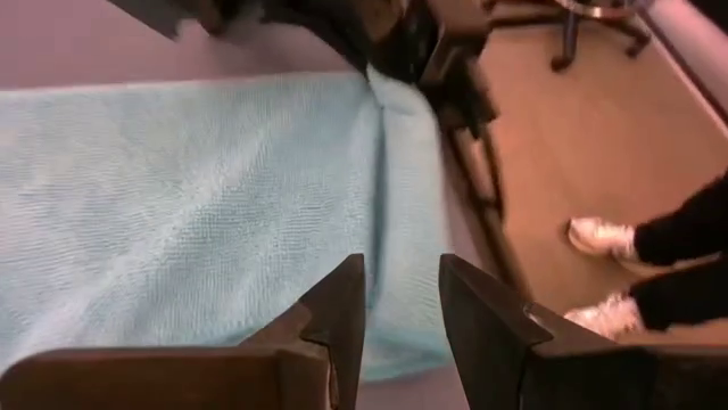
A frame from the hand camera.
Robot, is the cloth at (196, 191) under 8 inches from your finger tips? yes
